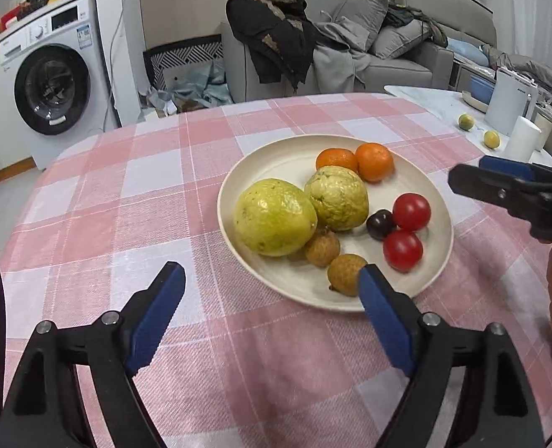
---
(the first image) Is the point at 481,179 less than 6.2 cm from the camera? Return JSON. {"value": false}
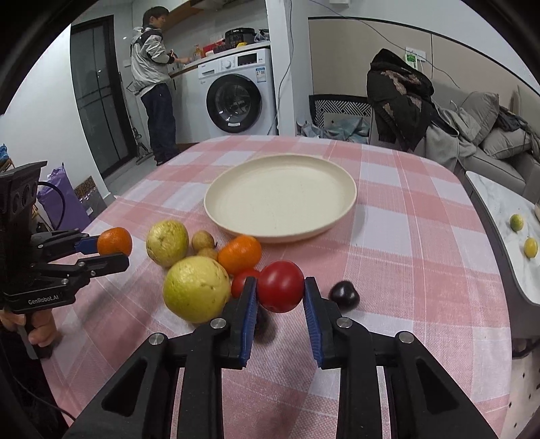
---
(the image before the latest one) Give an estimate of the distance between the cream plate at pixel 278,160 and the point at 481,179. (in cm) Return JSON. {"value_cm": 18.8}
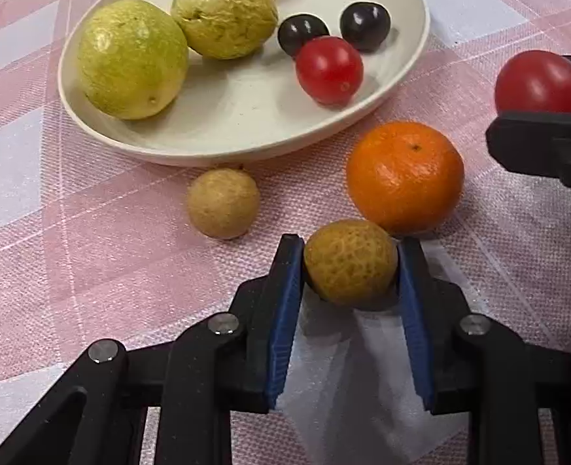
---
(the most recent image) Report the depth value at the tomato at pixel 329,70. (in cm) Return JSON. {"value_cm": 15.0}
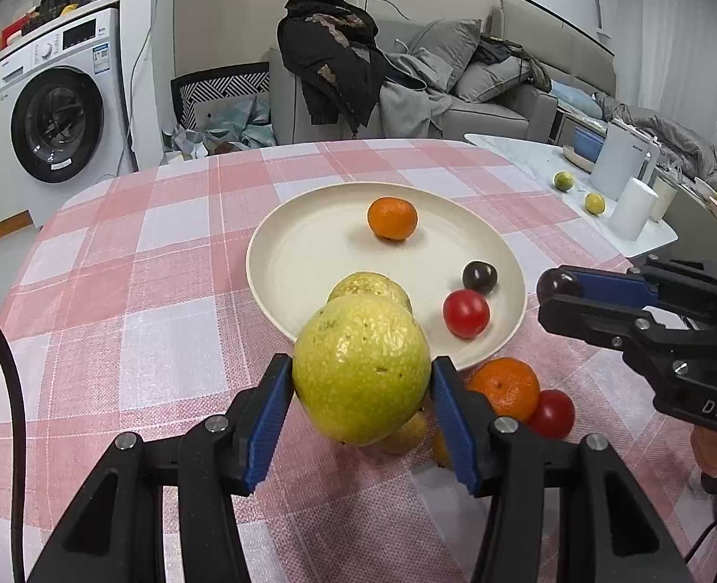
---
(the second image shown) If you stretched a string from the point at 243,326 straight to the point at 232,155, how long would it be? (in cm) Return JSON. {"value_cm": 41.5}
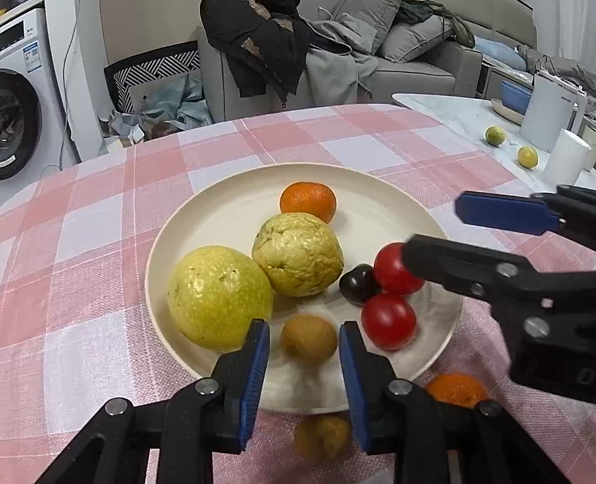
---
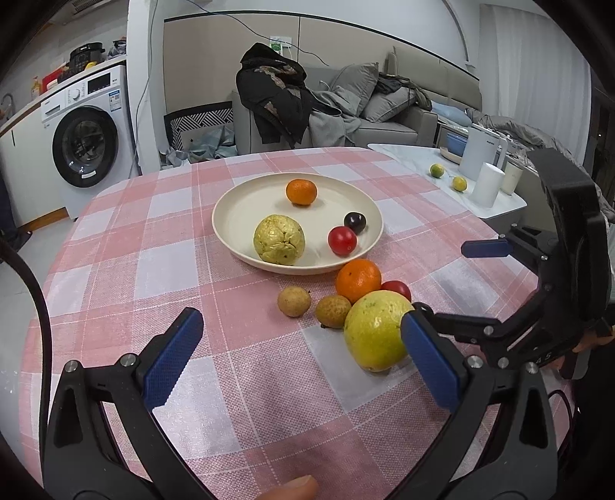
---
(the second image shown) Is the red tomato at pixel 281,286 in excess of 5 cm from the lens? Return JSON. {"value": true}
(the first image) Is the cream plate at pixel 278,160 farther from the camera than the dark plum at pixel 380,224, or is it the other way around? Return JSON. {"value": "cream plate"}
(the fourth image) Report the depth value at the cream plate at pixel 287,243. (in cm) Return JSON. {"value_cm": 23.9}
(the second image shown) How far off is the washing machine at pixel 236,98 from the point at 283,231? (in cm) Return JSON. {"value_cm": 168.7}
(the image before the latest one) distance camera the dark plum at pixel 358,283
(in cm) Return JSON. {"value_cm": 16.7}
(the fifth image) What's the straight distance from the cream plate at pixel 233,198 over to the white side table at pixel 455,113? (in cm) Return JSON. {"value_cm": 77.4}
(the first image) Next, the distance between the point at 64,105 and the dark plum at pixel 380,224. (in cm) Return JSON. {"value_cm": 140.8}
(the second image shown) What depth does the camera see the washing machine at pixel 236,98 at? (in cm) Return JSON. {"value_cm": 143.5}
